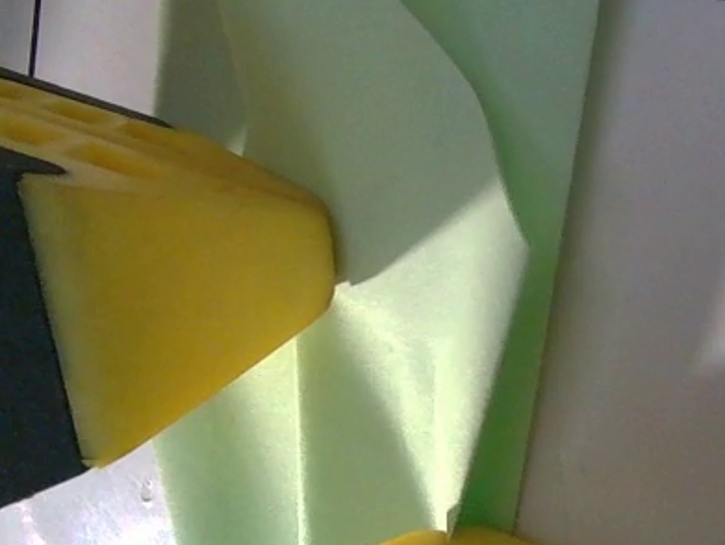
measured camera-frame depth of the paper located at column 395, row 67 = 93 mm
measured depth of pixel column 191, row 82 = 135 mm
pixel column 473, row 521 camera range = 90 mm
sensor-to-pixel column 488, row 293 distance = 86 mm
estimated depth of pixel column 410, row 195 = 93 mm
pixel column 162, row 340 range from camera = 88 mm
